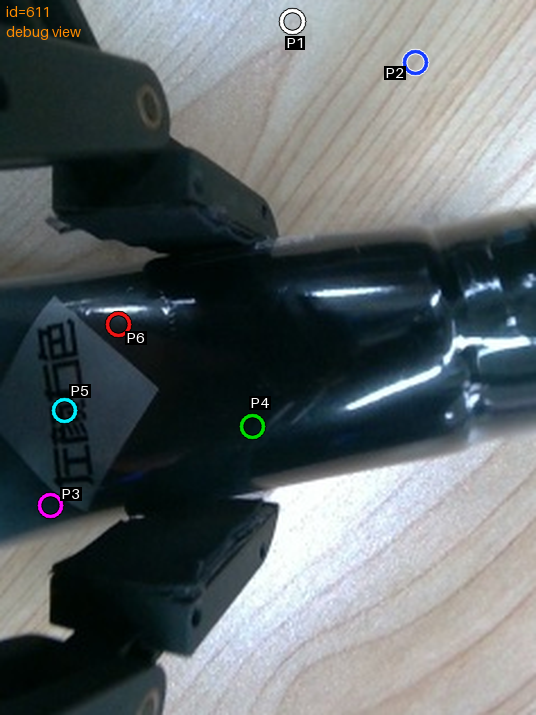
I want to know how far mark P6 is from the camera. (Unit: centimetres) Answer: 7.7cm
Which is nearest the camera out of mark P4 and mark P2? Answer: mark P4
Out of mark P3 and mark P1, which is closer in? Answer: mark P3
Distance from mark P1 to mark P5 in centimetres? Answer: 9.4cm
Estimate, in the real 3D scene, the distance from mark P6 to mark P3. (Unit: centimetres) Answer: 3.1cm
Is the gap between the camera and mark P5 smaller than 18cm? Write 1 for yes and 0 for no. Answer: 1
